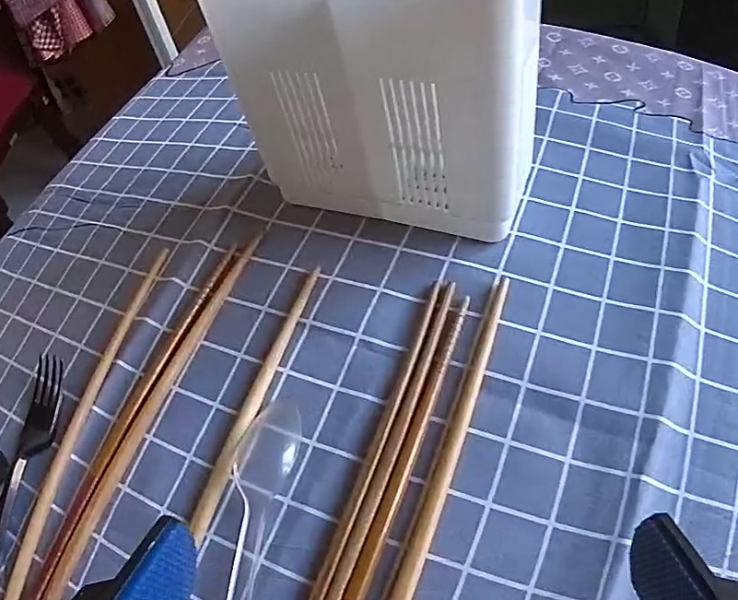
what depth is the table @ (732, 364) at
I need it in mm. 234
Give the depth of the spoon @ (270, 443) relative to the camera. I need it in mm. 255
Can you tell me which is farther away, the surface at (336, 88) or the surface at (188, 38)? surface at (188, 38)
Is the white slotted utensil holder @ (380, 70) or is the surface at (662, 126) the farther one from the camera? surface at (662, 126)
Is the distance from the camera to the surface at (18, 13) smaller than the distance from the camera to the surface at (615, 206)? no
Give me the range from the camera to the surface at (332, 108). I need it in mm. 232
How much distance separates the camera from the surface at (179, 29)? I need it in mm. 1293
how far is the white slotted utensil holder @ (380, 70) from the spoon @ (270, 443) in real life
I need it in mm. 169
